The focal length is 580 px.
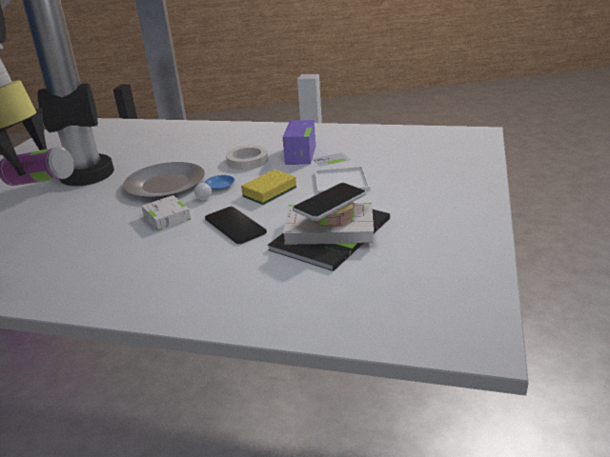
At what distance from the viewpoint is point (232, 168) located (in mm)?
1506

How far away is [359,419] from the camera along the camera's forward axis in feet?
5.80

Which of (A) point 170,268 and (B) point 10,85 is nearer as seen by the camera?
(B) point 10,85

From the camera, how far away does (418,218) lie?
1217 millimetres

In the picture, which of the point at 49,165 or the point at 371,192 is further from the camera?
the point at 371,192

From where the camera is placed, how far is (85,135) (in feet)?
4.76

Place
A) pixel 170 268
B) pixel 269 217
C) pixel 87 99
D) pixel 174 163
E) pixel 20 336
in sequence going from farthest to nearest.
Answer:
pixel 20 336 > pixel 174 163 > pixel 87 99 > pixel 269 217 > pixel 170 268

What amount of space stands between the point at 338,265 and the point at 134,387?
117.2 centimetres

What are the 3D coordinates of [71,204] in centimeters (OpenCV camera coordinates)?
(-55.4, -5.8, 138.8)

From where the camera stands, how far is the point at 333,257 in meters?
1.09

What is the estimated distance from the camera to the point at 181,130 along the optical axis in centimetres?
178.1

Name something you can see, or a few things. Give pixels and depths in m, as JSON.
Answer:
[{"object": "can", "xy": [38, 167], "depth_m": 0.975}, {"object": "plate", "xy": [164, 179], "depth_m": 1.467}, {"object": "book", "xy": [323, 234], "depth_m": 1.123}, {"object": "box", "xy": [299, 142], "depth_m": 1.469}]

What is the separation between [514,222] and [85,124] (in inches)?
78.51

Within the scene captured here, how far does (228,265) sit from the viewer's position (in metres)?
1.11

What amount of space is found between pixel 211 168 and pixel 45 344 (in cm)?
114.2

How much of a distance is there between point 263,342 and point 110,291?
33.1 centimetres

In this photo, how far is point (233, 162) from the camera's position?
149.2cm

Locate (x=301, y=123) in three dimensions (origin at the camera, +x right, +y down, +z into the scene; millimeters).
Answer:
(-9, -279, 1544)
